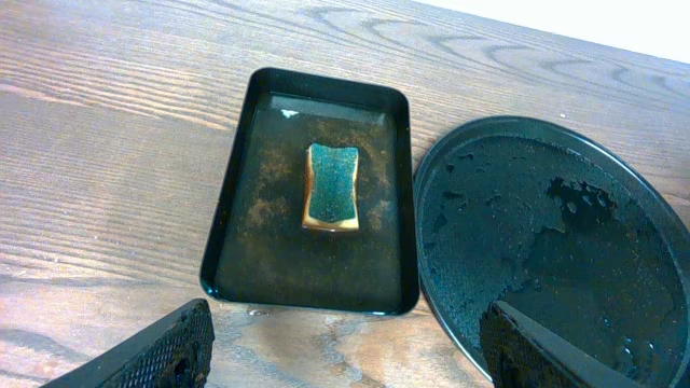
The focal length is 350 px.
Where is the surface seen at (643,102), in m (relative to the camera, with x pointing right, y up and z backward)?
(0.491, 0.153, -0.577)

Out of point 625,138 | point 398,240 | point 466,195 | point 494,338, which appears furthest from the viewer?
point 625,138

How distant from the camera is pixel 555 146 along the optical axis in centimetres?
47.7

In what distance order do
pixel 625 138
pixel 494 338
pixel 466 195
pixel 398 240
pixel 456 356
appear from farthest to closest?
pixel 625 138 → pixel 466 195 → pixel 398 240 → pixel 456 356 → pixel 494 338

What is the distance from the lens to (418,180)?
1.298 ft

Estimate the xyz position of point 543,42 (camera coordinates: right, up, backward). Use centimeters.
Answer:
(34.4, 26.8, -61.0)

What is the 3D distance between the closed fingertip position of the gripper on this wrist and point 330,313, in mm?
217

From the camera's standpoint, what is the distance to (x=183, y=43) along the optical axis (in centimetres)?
45.3

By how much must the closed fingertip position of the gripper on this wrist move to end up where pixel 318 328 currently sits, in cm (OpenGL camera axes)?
(-2.5, -8.5, -21.6)

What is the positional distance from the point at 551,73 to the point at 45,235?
698mm

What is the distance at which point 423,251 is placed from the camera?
35.6 centimetres

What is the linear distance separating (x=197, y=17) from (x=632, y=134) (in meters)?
0.67

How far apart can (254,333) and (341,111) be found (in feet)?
0.89

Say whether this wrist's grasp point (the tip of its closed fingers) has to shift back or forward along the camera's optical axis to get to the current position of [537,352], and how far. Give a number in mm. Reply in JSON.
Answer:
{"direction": "back", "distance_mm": 25}

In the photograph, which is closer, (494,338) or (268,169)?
(494,338)

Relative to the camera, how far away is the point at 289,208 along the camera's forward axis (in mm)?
361

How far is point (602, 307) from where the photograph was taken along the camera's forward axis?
37.1 cm

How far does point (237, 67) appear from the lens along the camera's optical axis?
45.1 centimetres

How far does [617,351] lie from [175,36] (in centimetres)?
63.0

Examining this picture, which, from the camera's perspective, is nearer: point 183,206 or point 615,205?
point 183,206

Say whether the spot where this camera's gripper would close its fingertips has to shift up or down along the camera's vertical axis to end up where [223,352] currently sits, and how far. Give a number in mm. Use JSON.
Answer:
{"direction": "down", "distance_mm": 98}

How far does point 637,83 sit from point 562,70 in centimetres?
14.9

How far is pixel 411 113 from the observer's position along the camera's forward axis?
46.7 centimetres

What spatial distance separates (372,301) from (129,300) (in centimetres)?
21.2

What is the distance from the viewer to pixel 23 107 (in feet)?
1.20

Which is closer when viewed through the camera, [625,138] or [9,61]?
[9,61]

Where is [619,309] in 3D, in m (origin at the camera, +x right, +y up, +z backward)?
(0.292, -0.124, -0.373)
